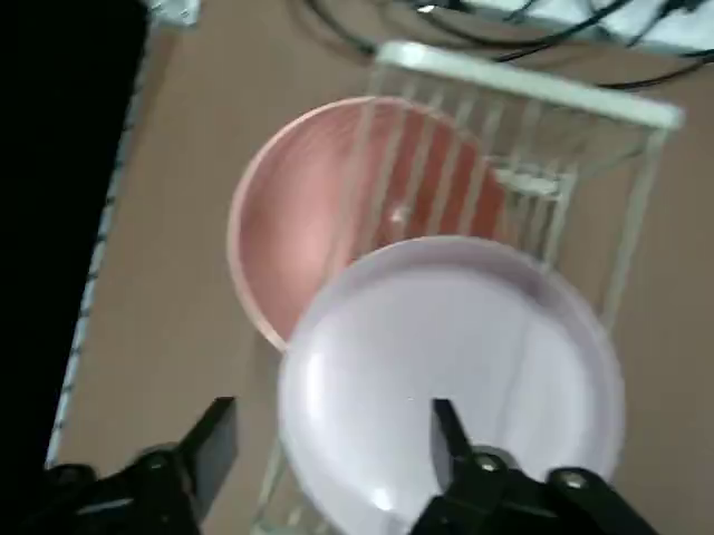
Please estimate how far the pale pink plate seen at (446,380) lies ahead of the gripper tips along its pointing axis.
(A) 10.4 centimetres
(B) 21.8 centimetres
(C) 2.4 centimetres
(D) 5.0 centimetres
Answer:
A
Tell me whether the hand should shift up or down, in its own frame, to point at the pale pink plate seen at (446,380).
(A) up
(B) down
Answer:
B
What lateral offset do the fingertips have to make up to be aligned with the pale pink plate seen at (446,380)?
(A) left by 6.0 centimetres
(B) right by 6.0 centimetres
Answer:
B
